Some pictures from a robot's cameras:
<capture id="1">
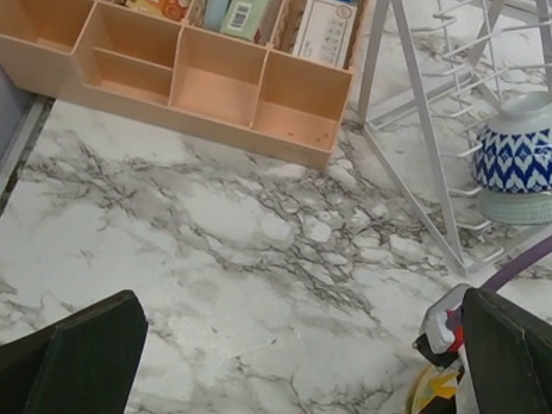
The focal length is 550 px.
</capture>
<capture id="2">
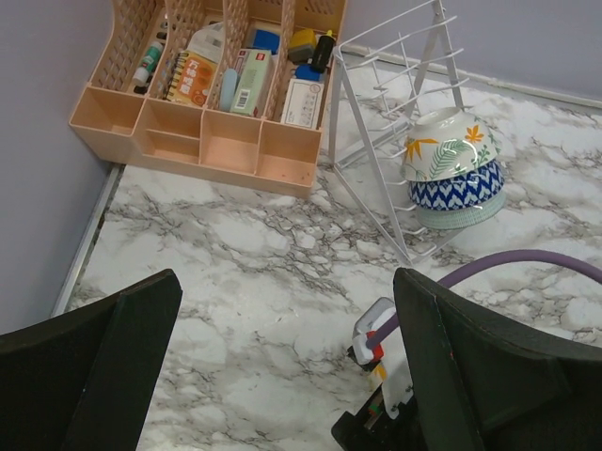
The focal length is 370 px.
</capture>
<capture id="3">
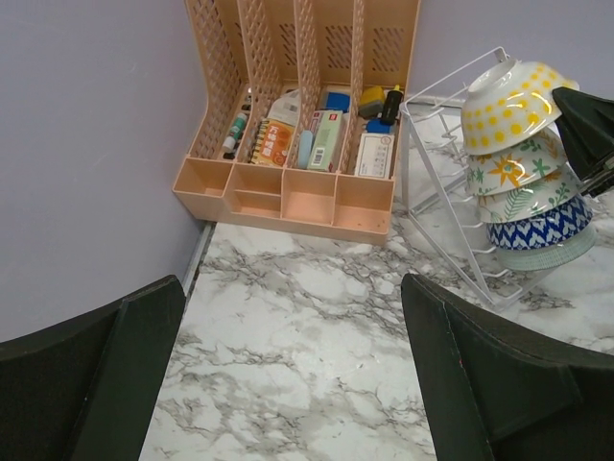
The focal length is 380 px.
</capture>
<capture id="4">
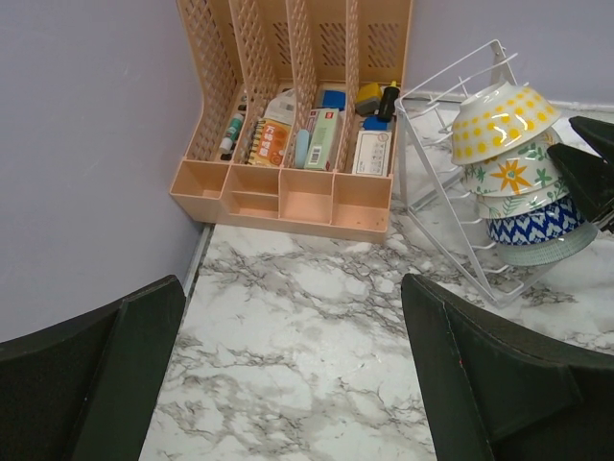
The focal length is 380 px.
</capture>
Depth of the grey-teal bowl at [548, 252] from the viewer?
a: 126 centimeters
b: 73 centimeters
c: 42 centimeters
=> c
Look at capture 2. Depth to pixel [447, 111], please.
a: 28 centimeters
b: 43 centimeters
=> b
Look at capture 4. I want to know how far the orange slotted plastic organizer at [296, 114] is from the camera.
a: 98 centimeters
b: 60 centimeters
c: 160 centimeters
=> b
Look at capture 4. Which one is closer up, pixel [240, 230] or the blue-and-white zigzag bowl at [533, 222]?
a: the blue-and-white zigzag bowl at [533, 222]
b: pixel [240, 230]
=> a
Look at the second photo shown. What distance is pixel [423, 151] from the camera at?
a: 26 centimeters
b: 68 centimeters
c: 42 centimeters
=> c
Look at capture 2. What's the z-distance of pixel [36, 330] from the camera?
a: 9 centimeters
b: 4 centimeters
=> a
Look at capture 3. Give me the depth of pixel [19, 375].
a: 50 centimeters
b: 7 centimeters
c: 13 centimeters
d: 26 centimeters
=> b
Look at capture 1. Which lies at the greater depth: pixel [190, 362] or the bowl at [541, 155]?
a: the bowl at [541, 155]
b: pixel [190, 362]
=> b
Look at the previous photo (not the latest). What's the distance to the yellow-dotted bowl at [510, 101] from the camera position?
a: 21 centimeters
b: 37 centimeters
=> b
